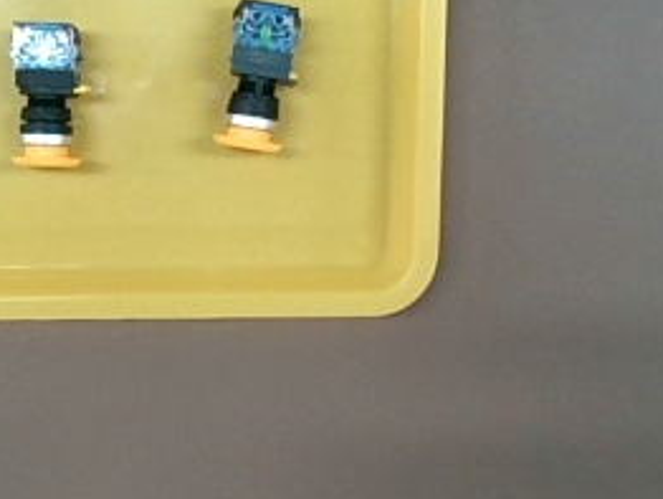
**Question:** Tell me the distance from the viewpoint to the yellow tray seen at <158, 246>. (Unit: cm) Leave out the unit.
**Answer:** 57.5

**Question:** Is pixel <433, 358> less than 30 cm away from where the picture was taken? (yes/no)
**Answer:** No.

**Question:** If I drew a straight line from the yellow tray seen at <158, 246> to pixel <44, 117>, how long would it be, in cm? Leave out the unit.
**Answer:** 10.1

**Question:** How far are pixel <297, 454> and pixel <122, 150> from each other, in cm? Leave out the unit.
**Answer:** 21.3

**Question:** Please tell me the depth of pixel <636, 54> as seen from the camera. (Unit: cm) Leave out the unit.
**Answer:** 58.5

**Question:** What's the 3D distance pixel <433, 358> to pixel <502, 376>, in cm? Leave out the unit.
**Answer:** 4.4

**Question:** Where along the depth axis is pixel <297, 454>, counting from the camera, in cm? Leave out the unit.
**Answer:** 60.1

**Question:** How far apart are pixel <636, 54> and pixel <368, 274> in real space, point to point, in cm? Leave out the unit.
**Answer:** 19.9

